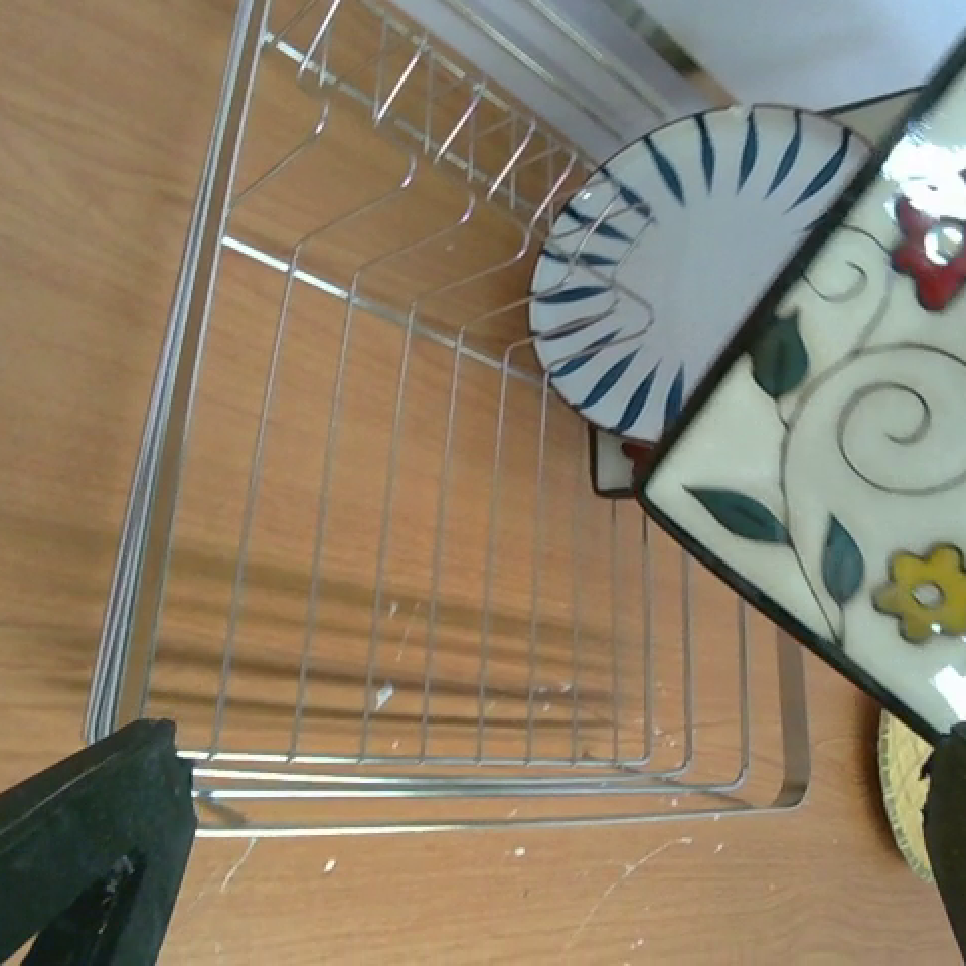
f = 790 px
Nudging the floral plate at pixel (x=930, y=457) so it sits further from the image's vertical centre line means moving it which way, right or left?
A. right
B. left
-> A
Say the striped plate at pixel (x=681, y=230) is blown leftward. Does it drift toward the edge or the middle of the image?
A. the edge
B. the middle
-> B
If you ran np.flipud on the photo, which side would the striped plate at pixel (x=681, y=230) appear on, right or left?
A. left
B. right
-> B
